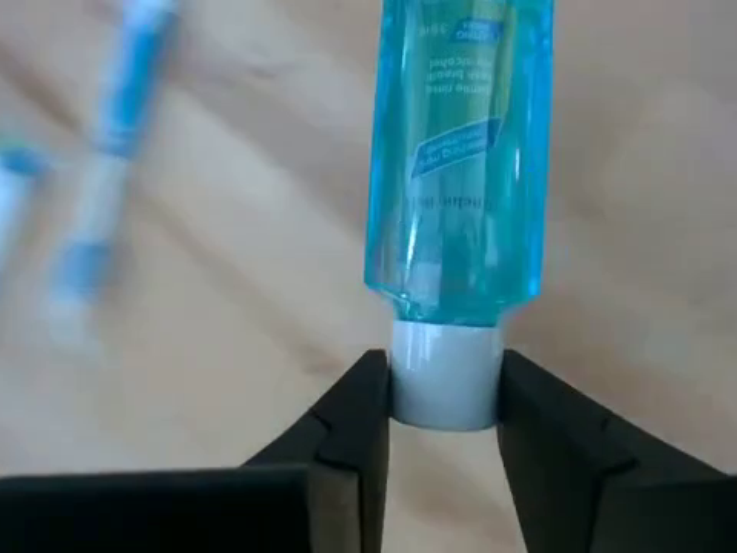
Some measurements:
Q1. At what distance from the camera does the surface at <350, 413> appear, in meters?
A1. about 0.075 m

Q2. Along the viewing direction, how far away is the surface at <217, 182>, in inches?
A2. about 7.5 in

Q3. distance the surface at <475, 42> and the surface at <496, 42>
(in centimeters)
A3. about 0.4 cm

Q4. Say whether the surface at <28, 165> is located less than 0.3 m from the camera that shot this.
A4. yes

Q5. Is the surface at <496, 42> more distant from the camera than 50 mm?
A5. yes

